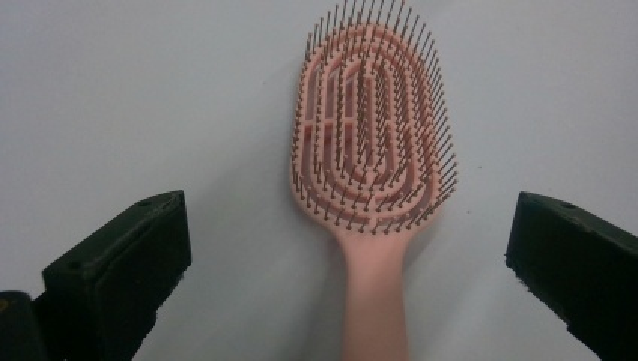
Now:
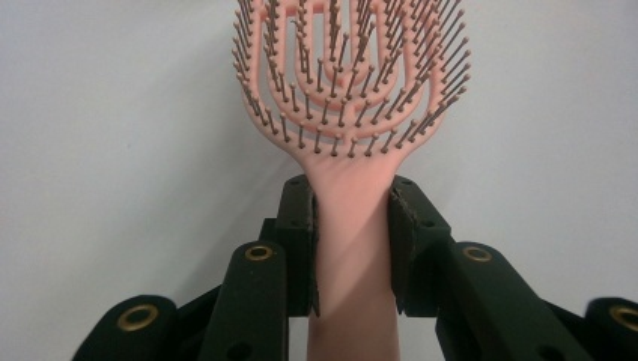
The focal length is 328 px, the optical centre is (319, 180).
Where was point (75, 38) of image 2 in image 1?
out of view
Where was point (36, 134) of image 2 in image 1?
[186, 69]
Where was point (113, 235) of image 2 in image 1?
[250, 156]
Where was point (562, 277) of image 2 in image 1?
out of view
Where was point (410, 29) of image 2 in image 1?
moved
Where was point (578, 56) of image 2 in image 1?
out of view
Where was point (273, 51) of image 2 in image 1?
moved
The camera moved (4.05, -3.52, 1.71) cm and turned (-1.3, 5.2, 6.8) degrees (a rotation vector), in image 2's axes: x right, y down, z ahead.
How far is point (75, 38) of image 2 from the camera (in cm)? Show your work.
Match in image 1: out of view, so can't triangulate
Depth ≈ 18.7 cm
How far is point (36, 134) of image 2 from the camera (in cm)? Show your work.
Match in image 1: (186, 69)
Lens distortion: small
Corrected for the turn = (186, 69) rotated by (1.3, -5.2, -6.8) degrees = (135, 75)
Parallax in x = 135 − 36 = 99 px
Pixels from centre = 135 − 319 = -184 px
Depth = (focal length × move right − pixels from centre × move ahead) / parallax = (328 × 4.05 − (-184) × 1.71) / 99 = (1328.4 − (-314.64)) / 99 = 1643.04 / 99 = 16.6 cm
